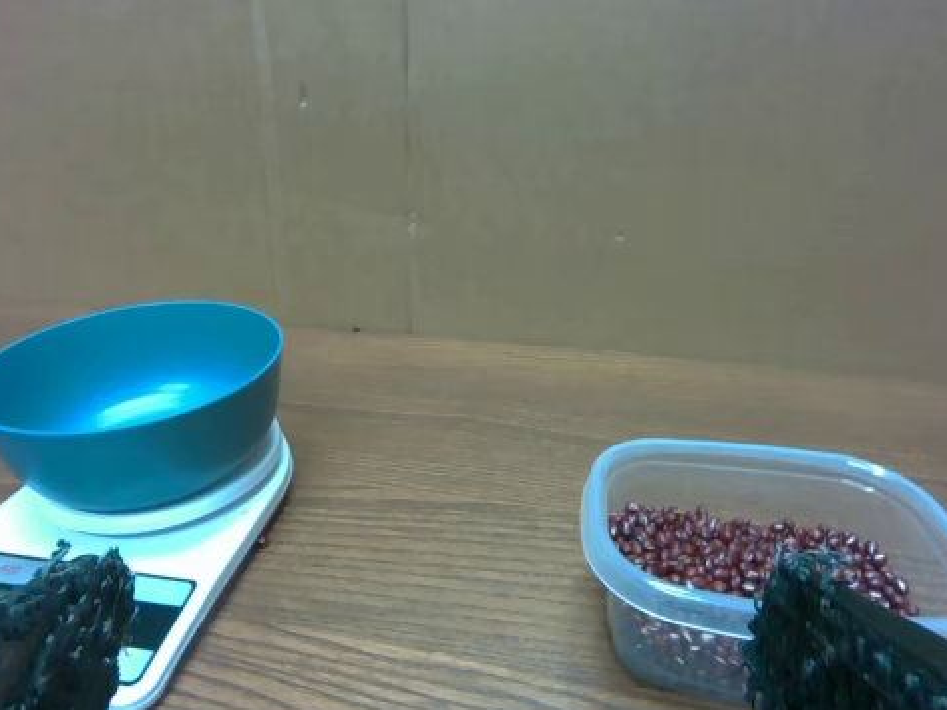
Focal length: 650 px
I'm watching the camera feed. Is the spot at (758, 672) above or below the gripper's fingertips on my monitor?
In the picture, the spot at (758, 672) is below the gripper's fingertips.
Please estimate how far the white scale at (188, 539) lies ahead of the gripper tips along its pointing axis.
For the fingertips to be even with the white scale at (188, 539), the arm must advance 0.199 m.
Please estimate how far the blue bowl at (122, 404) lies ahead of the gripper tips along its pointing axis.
For the fingertips to be even with the blue bowl at (122, 404), the arm must advance 0.304 m.
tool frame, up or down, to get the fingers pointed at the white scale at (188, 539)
In the gripper's frame, pointing straight at the white scale at (188, 539) requires the gripper to move down.
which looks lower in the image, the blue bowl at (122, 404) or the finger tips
The finger tips are lower in the image.
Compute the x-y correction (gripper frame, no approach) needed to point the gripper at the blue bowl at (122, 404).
Aligning the claw with the blue bowl at (122, 404) in gripper coordinates takes 0.221 m left and 0.138 m down.
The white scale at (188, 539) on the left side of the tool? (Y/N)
Y
